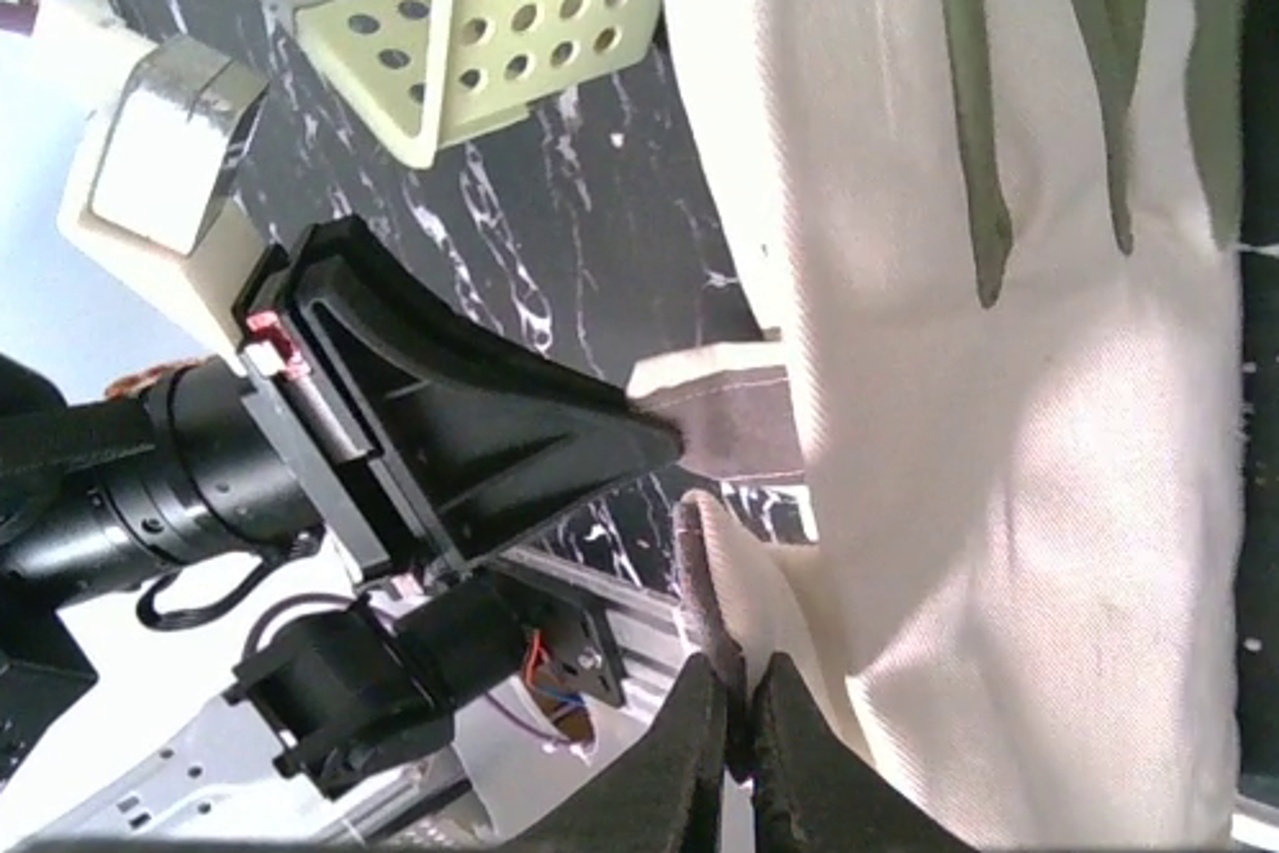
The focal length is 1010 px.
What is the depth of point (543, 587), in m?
0.546
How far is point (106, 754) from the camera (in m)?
0.739
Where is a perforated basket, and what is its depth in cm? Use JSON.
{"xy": [543, 3], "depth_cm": 25.1}
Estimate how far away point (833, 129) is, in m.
0.138
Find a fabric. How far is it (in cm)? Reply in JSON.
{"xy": [948, 666], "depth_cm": 18.2}
